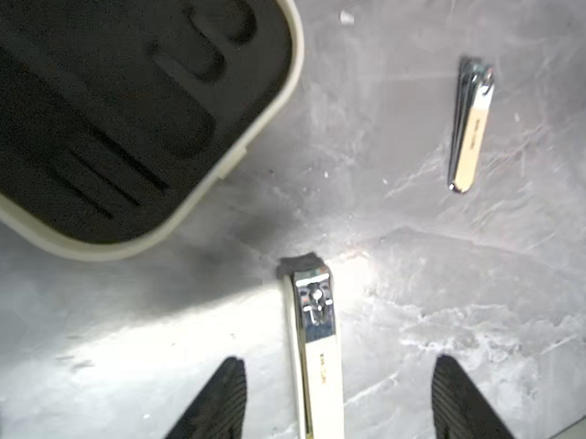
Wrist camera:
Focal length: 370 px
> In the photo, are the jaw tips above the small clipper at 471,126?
No.
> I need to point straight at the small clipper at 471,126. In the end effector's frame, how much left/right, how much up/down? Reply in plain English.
To line the gripper up with the small clipper at 471,126 in its own frame, it should move 5.8 cm right and 2.7 cm up.
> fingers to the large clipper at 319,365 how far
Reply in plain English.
From the fingertips, the distance to the large clipper at 319,365 comes to 5.9 cm.
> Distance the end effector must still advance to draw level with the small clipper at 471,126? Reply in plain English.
Moving straight along its axis, the tool tip reaches the level of the small clipper at 471,126 after 9.8 cm.
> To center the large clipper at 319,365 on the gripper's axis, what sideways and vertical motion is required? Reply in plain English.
The in-plane displacement from the gripper axis to the large clipper at 319,365 amounts to 1.1 cm left and 4.6 cm down.
